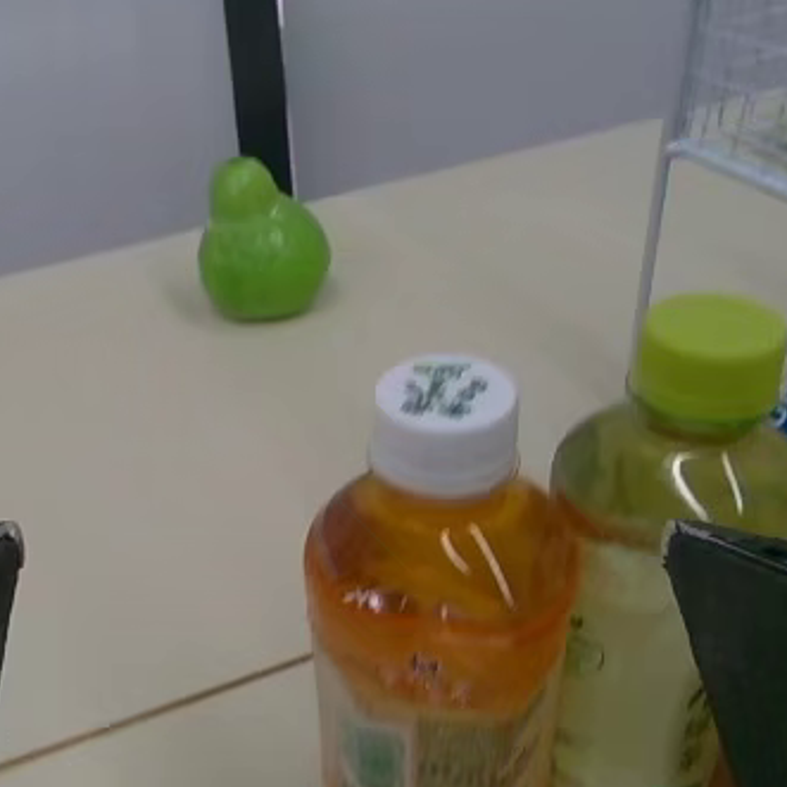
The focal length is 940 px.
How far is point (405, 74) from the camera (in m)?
0.795
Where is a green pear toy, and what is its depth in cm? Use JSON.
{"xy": [265, 253], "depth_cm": 51.2}
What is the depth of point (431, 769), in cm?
21.8
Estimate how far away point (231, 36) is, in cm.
73.1
